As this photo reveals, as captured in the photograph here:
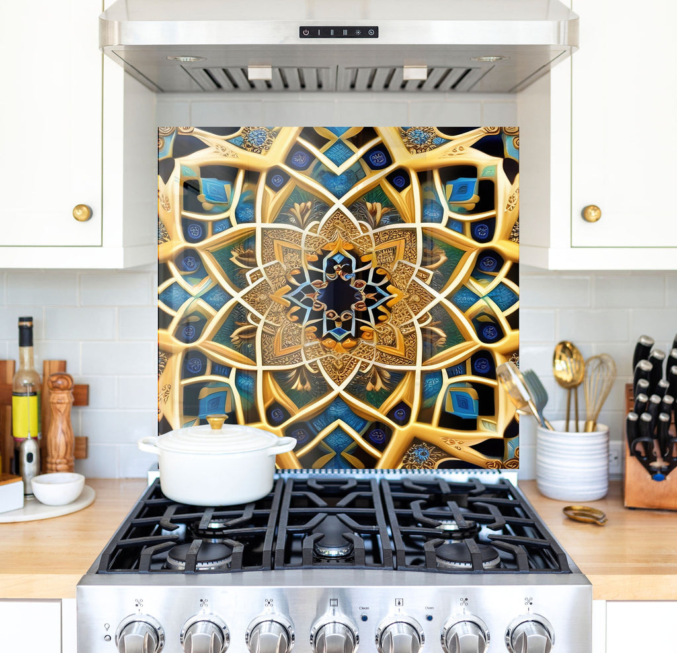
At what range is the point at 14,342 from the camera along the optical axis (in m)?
2.15

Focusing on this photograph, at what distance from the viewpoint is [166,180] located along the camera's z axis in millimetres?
2092

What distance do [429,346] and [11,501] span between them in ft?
3.72

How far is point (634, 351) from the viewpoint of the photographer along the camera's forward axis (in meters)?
2.07

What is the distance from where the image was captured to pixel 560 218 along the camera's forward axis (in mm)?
1717

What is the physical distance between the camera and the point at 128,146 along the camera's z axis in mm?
1781

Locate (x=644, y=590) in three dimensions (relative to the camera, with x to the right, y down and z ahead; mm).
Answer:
(595, 513, 1487)

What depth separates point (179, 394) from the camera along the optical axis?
2139 mm

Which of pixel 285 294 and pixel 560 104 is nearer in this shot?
pixel 560 104

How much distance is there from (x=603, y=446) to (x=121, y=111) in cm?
142

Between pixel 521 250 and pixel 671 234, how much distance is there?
0.41 metres

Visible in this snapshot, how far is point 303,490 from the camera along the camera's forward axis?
1979 mm

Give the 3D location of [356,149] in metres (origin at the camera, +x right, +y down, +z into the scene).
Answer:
(0.05, -0.48, 2.08)

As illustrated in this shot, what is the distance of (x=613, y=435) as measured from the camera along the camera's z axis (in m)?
2.17

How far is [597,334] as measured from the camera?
2.15 metres

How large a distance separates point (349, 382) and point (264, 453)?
0.41 m

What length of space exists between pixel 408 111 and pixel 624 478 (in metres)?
1.11

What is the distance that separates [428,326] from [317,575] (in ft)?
2.77

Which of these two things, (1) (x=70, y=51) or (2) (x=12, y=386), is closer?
(1) (x=70, y=51)

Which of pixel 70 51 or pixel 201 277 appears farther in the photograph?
pixel 201 277

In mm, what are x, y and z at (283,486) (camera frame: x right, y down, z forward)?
(-144, 419, 2004)
